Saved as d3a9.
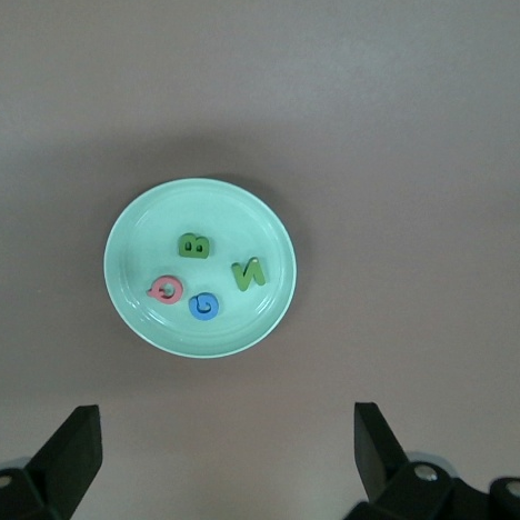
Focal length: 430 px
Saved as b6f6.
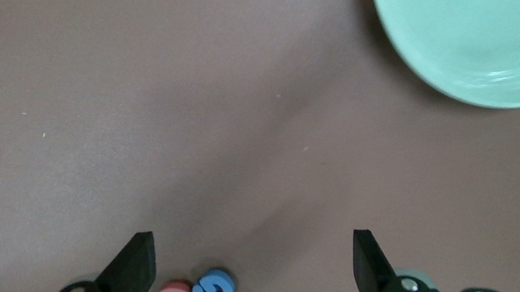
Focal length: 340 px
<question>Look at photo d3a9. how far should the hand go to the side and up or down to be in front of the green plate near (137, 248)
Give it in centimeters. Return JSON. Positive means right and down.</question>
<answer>{"right_cm": -11.3, "down_cm": -3.2}</answer>
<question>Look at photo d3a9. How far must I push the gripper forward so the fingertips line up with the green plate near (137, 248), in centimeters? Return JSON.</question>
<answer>{"result_cm": 30.1}</answer>
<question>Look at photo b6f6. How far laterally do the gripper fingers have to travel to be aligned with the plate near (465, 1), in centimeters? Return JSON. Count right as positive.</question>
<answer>{"right_cm": 14.3}</answer>
